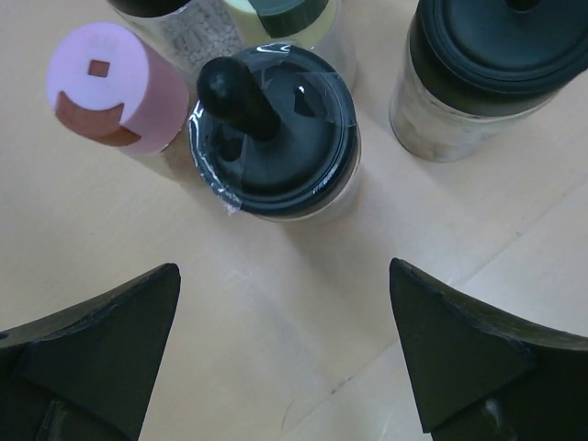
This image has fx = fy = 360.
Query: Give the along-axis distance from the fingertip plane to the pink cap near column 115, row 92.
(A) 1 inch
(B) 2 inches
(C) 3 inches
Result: B
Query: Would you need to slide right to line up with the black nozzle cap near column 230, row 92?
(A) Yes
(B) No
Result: B
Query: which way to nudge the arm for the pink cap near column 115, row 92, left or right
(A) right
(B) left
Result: B
